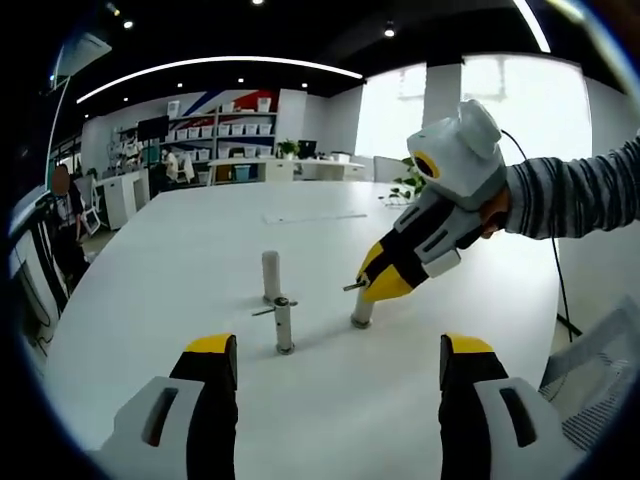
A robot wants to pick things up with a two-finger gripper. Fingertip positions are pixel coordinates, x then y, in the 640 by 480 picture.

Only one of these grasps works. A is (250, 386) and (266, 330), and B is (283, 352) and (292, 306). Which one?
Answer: B

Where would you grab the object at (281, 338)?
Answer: [[270, 312], [300, 341]]

